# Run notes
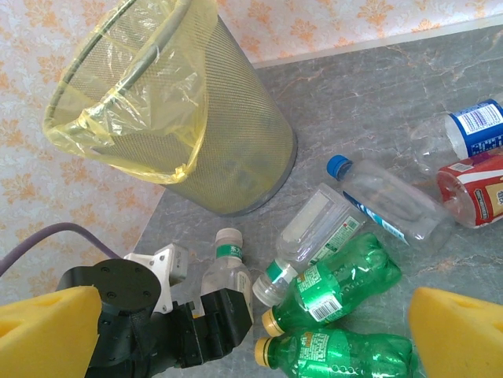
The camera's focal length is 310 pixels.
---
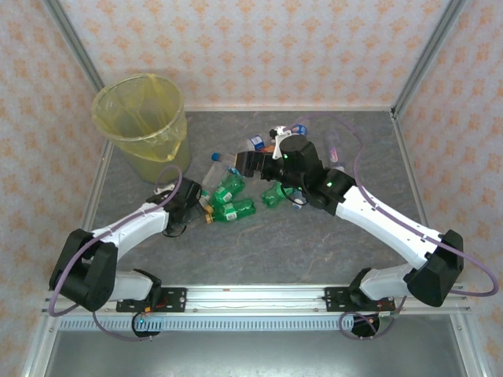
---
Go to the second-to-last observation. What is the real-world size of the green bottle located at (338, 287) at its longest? 143 mm
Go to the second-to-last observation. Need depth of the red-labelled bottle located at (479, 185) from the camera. 272 mm
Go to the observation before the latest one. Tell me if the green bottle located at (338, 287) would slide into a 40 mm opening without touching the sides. Nope
